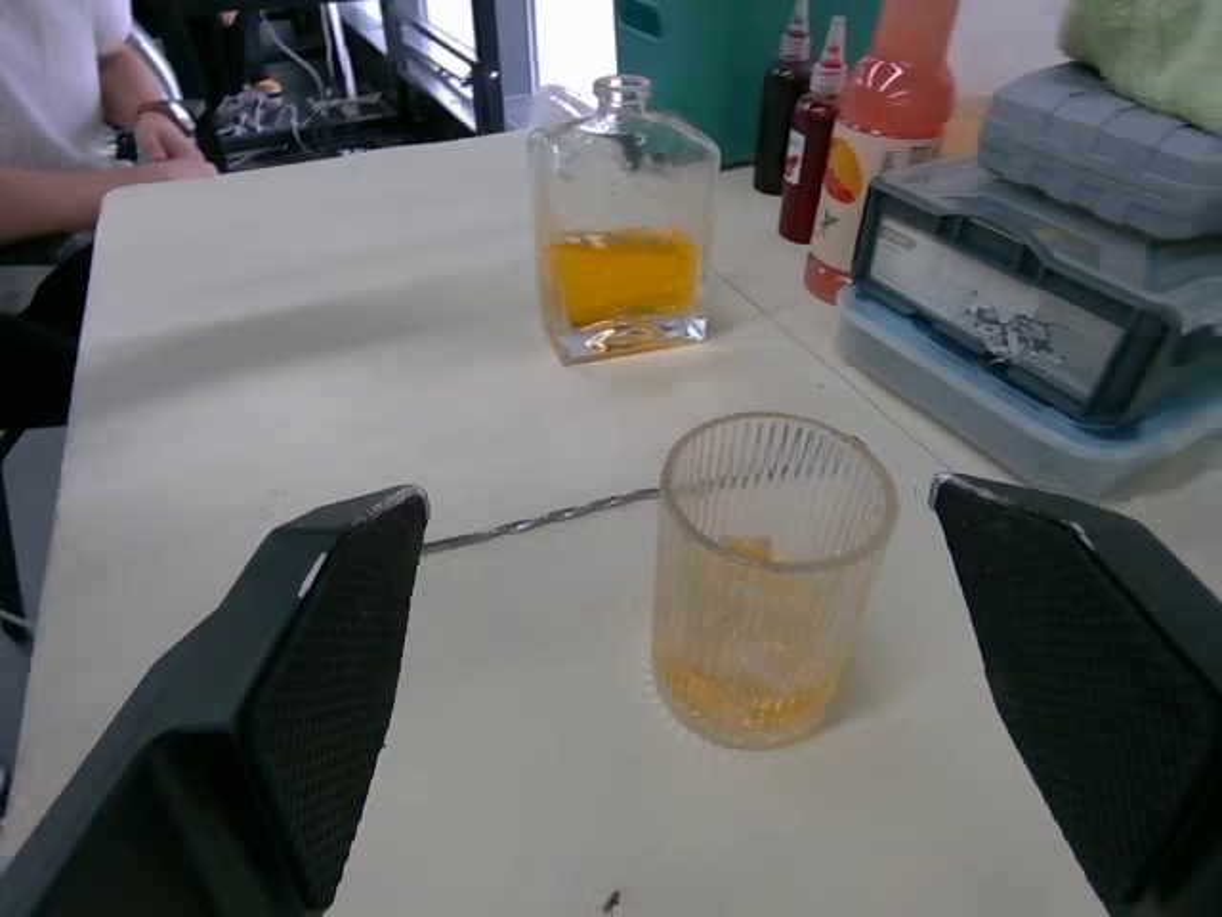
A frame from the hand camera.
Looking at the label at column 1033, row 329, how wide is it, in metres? Best guess: 0.033 metres.
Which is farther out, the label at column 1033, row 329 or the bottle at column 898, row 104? The bottle is the more distant one.
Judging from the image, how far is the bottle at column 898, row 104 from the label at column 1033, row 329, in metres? Approximately 0.154 metres.
